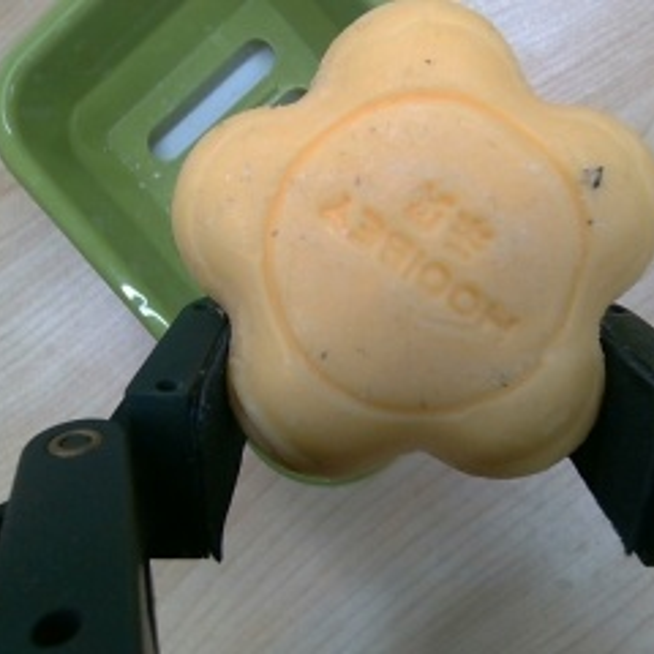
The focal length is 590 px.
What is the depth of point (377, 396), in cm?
7.1
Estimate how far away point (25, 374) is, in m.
0.177
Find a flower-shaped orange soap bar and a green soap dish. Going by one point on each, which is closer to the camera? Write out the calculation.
Flower-shaped orange soap bar: pixel (418, 213), depth ≈ 6.7 cm
Green soap dish: pixel (126, 72), depth ≈ 14.8 cm
Depths: 6.7 < 14.8
Answer: flower-shaped orange soap bar
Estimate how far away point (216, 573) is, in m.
0.179
